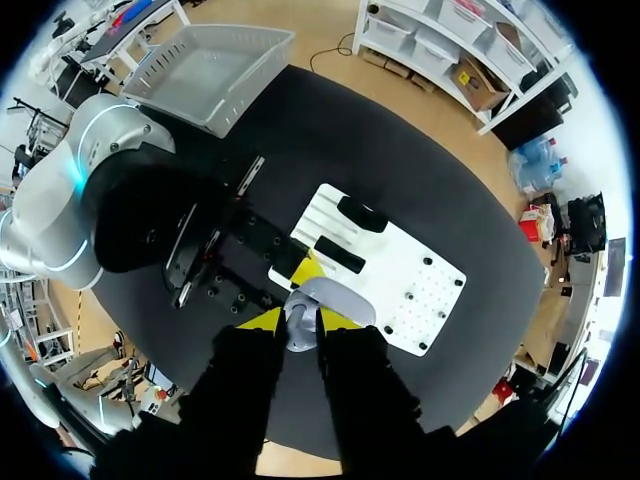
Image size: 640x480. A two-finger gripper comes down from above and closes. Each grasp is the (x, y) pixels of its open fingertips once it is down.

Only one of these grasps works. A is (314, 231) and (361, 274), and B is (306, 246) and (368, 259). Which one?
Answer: A

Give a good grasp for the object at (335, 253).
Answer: [[336, 274], [343, 235]]

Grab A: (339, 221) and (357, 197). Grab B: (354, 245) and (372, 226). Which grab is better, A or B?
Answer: A

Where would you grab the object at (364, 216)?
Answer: [[349, 231], [367, 202]]

